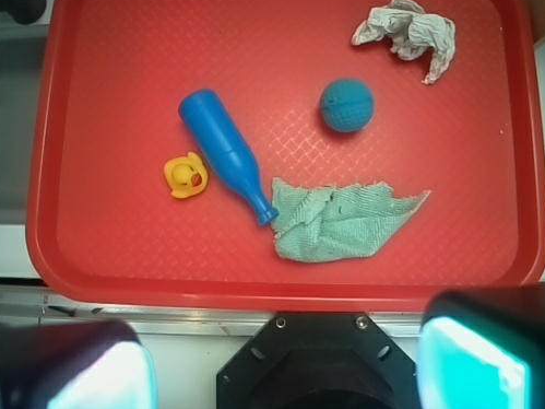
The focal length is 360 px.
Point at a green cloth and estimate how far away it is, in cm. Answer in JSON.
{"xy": [340, 220], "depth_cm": 27.9}
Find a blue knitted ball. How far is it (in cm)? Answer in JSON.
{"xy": [346, 105], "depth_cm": 26.9}
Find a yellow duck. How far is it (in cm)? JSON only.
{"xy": [186, 173], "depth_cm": 28.2}
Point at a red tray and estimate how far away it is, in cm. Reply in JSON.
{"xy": [153, 31], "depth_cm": 30.2}
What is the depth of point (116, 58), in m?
0.299
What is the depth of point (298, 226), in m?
0.270
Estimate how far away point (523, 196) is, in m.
0.292
